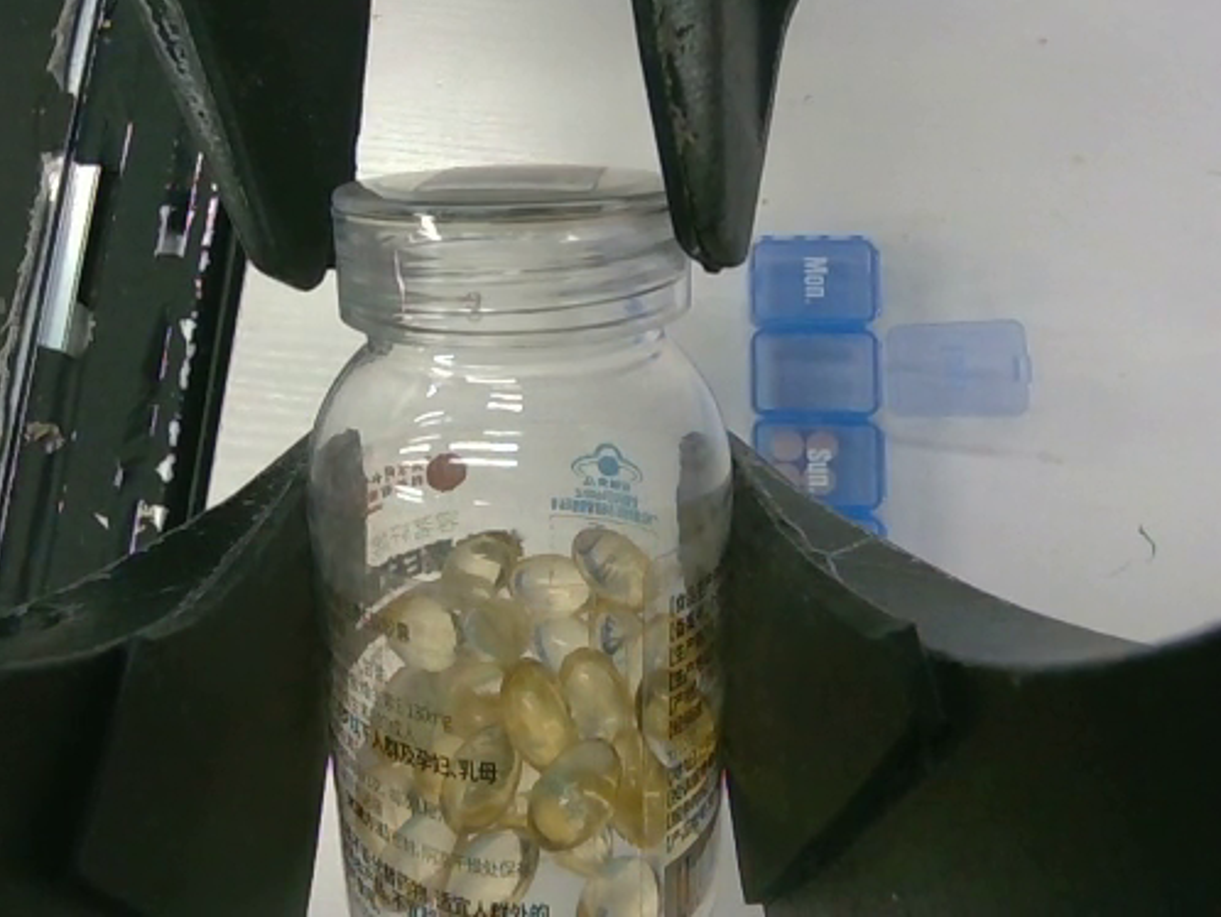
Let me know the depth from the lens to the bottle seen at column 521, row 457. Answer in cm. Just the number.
9.7
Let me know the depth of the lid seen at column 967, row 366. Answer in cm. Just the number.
28.0
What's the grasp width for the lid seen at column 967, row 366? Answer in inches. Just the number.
1.1
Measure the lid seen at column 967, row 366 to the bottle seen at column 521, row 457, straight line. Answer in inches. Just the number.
8.8
